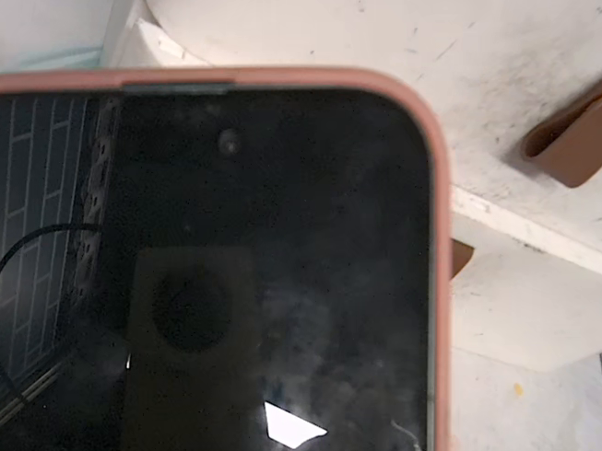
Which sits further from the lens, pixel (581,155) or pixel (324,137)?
Pixel (581,155).

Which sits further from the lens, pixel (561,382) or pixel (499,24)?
Pixel (561,382).

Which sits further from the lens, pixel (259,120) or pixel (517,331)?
Pixel (517,331).

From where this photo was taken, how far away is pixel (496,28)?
19.1cm.

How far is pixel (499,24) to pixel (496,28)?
0.1cm.

